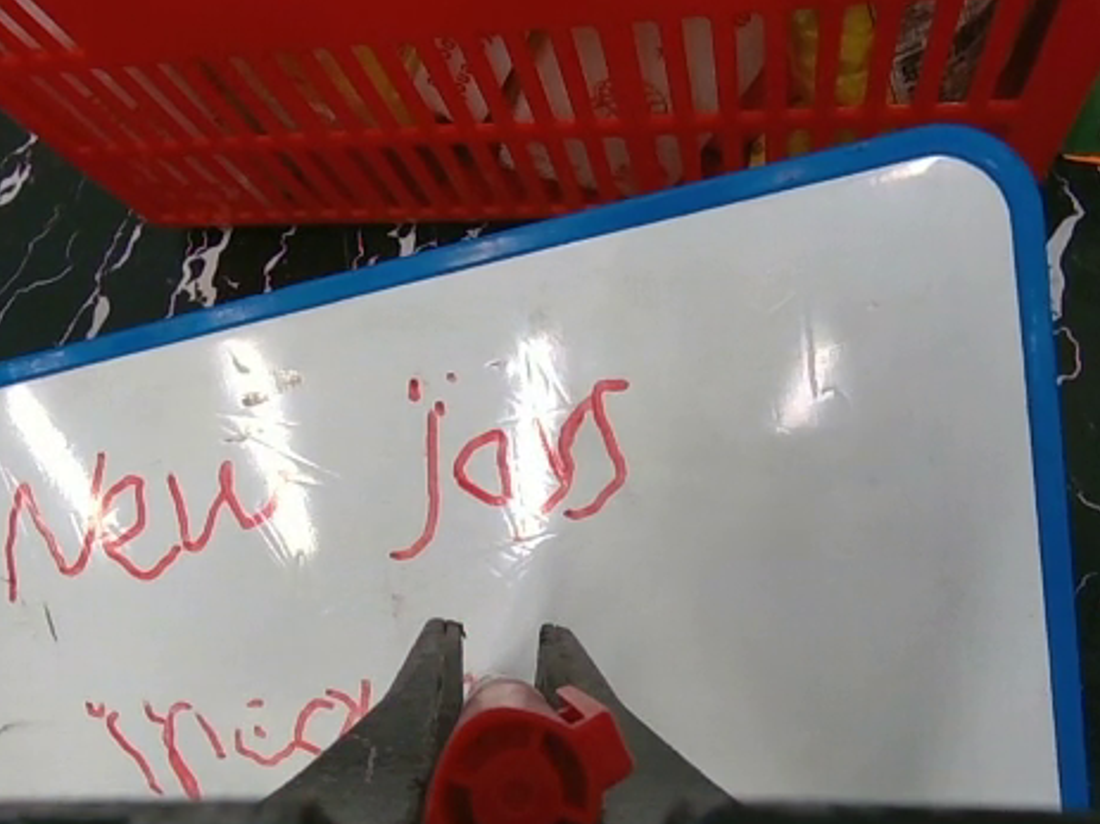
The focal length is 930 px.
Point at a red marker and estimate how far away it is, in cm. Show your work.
Pixel: (523, 772)
Edge pixels: (447, 748), (598, 818)
Size in the image = √((598 − 447)² + (818 − 748)²) = 166 px
Physical size ≈ 1.4 cm
Depth = focal length × physical size ÷ size in the image = 930 × 1.4 ÷ 166 = 7.8 cm
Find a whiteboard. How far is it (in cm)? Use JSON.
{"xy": [730, 426], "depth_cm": 20.0}
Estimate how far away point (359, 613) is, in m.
0.230
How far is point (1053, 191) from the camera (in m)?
0.330
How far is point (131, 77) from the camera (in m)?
0.331
